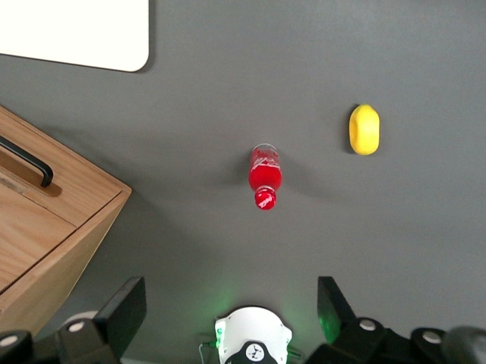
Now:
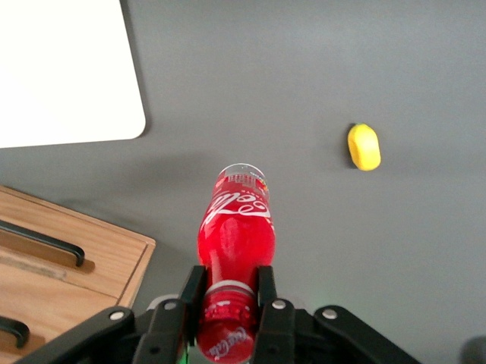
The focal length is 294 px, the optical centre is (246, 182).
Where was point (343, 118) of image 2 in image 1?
[349, 97]
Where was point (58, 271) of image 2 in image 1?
[20, 186]
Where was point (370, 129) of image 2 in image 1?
[374, 112]
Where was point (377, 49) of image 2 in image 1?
[396, 31]
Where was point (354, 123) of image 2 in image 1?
[358, 104]
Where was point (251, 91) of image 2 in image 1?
[262, 48]
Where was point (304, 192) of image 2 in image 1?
[295, 168]
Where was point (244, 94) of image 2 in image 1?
[255, 49]
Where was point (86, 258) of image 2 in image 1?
[54, 182]
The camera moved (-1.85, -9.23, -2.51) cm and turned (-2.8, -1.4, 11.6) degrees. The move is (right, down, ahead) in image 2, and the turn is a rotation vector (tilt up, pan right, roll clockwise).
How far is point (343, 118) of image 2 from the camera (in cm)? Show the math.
In image 1: (349, 97)
Lens distortion: small
With the camera's turn undone = (349, 97) rotated by (2.8, 1.4, -11.6) degrees = (338, 60)
Disparity in y = 60 - 118 = -58 px
Pixels from centre = 60 - 182 = -122 px
Depth = (focal length * move down - pixels from centre * move ahead) / disparity = (294 * (-9.23) - (-122) * (-2.51)) / (-58) = (-2713.62 - 306.22) / (-58) = -3019.84 / (-58) = 52.1 cm
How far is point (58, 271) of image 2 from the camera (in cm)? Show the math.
In image 1: (20, 186)
Lens distortion: small
With the camera's turn undone = (20, 186) rotated by (2.8, 1.4, -11.6) degrees = (36, 215)
Disparity in y = 215 - 271 = -56 px
Pixels from centre = 215 - 182 = 33 px
Depth = (focal length * move down - pixels from centre * move ahead) / disparity = (294 * (-9.23) - 33 * (-2.51)) / (-56) = (-2713.62 - (-82.83)) / (-56) = -2630.79 / (-56) = 47.0 cm
